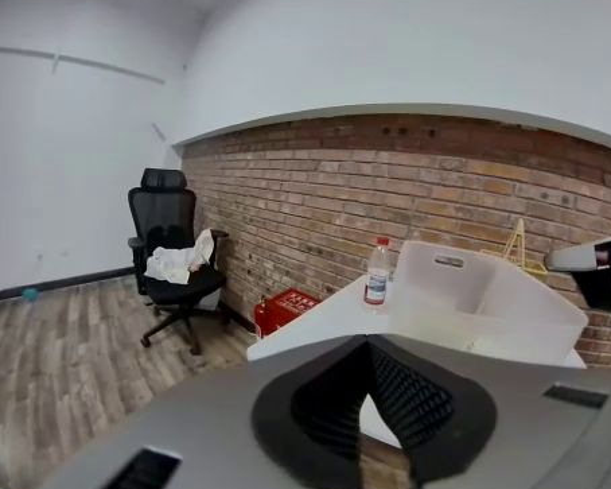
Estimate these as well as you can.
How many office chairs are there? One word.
One
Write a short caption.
A gripper's view of a white table by a brick wall, with an office chair in the background.
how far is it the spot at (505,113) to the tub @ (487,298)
56.3 centimetres
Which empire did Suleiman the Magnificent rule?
The Ottoman Empire
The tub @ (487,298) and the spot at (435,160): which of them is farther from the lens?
the spot at (435,160)
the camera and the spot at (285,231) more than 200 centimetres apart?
nope
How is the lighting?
The room is brightly and fairly evenly lit.
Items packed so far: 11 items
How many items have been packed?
11 items
